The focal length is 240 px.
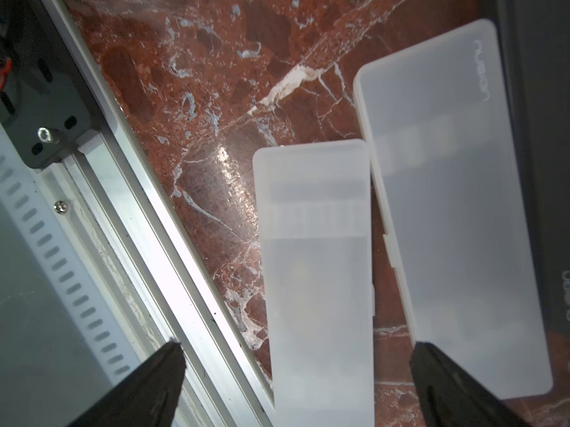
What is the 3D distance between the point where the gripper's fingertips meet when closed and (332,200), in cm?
7.8

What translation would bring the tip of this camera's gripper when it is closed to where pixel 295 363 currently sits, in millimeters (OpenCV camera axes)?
(2, 52, 82)

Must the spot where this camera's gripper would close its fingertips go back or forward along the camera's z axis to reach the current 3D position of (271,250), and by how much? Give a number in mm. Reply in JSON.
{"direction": "forward", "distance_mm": 65}

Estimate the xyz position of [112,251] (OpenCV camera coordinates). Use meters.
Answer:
(-0.137, 0.028, 0.199)

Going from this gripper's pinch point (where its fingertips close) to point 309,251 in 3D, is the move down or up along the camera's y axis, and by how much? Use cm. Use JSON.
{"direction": "up", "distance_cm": 2.8}

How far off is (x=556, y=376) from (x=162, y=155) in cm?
30.9

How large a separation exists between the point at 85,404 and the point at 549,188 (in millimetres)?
379

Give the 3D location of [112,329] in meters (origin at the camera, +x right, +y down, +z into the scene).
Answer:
(-0.144, 0.091, 0.209)

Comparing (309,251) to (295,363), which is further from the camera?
(295,363)

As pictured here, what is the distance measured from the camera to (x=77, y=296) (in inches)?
8.30

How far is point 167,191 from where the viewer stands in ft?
0.601

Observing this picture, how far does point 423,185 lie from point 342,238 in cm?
5.4

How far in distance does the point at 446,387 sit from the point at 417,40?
163 mm

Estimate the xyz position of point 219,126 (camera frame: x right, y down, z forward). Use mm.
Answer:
(-44, -56, 168)

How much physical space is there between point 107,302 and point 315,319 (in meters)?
0.172

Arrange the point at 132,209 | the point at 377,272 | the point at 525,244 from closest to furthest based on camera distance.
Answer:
the point at 525,244
the point at 377,272
the point at 132,209

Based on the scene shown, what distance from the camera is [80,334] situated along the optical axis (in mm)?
217

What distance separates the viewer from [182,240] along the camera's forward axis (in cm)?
18.7

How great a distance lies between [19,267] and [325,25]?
0.986ft

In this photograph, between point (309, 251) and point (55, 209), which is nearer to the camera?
point (309, 251)

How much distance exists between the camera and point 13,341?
23.2 centimetres

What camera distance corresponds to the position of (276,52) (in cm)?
15.3

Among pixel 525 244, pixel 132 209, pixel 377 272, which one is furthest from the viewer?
pixel 132 209

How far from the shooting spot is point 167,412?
3.41 inches

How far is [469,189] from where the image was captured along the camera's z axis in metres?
0.123

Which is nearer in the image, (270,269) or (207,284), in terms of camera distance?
(270,269)

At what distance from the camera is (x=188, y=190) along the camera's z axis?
18.0 centimetres
